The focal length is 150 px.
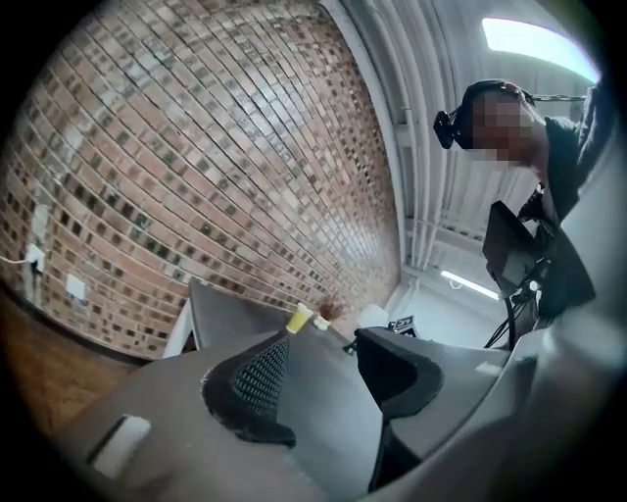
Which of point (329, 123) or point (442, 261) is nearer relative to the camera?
point (329, 123)

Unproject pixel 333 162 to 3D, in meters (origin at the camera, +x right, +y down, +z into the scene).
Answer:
(0.098, -0.555, 0.832)

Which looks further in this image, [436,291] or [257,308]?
[436,291]

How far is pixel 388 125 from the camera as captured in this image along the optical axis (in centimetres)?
106.0

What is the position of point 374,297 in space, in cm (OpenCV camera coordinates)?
(100.8, 81.2, 246.0)

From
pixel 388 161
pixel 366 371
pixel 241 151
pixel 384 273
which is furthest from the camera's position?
pixel 384 273

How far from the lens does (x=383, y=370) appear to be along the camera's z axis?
7.6 cm

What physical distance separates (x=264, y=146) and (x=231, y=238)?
1.420 feet

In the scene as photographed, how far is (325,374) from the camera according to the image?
0.46 meters

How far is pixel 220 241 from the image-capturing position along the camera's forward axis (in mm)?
578

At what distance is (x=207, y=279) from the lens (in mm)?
584

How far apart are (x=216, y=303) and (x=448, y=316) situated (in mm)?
4210

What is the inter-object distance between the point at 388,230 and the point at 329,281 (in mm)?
1119

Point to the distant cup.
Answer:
[296,318]

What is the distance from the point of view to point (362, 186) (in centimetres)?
112.1

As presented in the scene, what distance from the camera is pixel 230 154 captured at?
1.551 ft

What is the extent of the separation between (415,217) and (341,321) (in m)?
1.75

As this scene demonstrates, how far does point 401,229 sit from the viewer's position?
218.4cm
